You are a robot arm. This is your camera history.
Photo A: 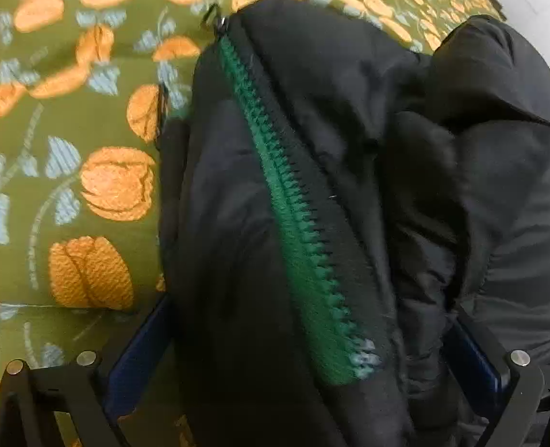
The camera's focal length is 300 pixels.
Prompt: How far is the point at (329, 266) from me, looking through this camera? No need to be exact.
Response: 78 millimetres

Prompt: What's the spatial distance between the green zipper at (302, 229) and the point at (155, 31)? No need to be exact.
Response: 155 millimetres

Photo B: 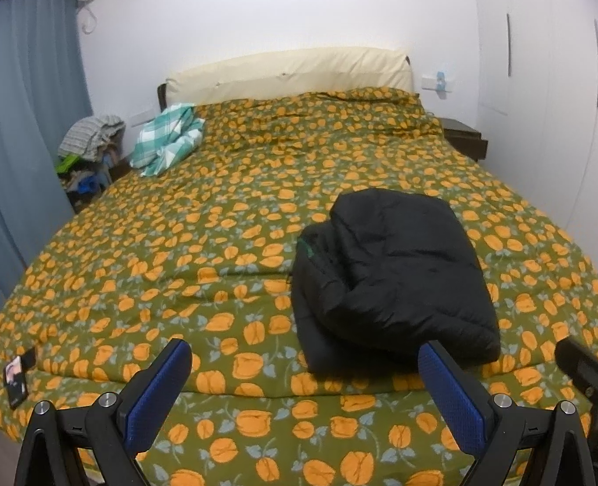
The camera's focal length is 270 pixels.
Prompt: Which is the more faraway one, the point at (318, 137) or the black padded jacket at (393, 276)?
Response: the point at (318, 137)

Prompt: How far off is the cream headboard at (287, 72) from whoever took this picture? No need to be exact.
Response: 1411 millimetres

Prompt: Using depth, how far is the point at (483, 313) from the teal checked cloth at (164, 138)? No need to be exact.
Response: 1555 millimetres

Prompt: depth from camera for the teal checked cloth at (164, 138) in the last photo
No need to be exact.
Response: 1292 millimetres

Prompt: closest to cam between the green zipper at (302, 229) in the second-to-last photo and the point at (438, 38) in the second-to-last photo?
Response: the green zipper at (302, 229) in the second-to-last photo

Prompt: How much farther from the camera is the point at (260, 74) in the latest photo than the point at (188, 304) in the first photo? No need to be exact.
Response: 1330 millimetres

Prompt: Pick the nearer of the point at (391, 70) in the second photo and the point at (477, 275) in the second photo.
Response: the point at (477, 275) in the second photo

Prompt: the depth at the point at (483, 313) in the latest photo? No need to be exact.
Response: 272 millimetres

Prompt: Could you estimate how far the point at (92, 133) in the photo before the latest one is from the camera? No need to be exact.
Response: 108 millimetres

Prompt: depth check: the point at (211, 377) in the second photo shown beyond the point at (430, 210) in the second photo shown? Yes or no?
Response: no

